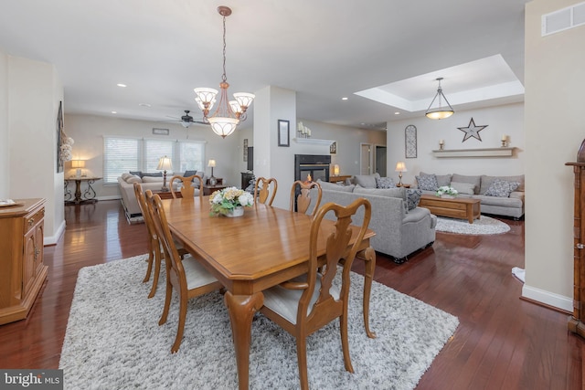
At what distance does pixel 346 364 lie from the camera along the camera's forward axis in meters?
1.46

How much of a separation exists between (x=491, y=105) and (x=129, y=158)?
10366 mm

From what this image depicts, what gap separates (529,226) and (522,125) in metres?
5.20

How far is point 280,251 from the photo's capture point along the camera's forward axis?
1.38 meters

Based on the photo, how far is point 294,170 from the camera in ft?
16.5

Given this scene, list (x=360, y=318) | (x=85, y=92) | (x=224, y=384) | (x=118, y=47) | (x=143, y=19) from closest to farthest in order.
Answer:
(x=224, y=384), (x=360, y=318), (x=143, y=19), (x=118, y=47), (x=85, y=92)

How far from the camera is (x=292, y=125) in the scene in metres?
4.93

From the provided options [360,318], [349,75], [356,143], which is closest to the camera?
[360,318]

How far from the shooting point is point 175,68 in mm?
3770

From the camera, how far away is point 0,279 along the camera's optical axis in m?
1.88

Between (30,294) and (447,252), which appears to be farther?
(447,252)

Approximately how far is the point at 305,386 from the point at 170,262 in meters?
1.13

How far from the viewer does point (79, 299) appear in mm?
2236

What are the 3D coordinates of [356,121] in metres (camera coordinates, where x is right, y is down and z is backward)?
(2.04, -2.37, -8.24)

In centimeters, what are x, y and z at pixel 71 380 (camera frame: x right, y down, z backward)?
(-119, 100, -138)

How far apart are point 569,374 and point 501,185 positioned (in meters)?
5.34

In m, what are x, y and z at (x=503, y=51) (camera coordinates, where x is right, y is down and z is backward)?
(2.66, -1.81, -3.25)

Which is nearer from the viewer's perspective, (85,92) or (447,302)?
(447,302)

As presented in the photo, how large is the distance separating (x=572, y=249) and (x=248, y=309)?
8.52 feet

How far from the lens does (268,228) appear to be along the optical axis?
186 centimetres

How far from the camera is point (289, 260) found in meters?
1.25

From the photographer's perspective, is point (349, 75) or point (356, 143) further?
point (356, 143)

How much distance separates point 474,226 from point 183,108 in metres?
6.98
